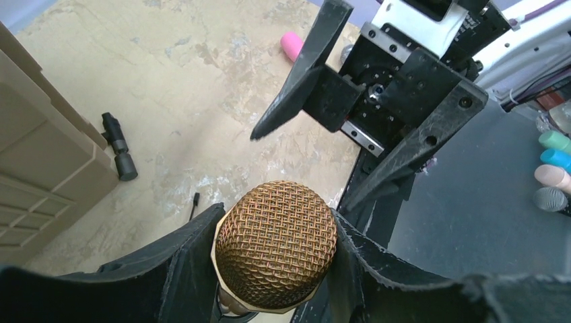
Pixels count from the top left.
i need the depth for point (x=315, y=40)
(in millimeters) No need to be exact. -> 220
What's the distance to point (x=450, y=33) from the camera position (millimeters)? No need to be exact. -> 203
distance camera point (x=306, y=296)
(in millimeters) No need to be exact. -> 78
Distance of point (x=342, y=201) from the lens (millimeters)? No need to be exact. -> 560
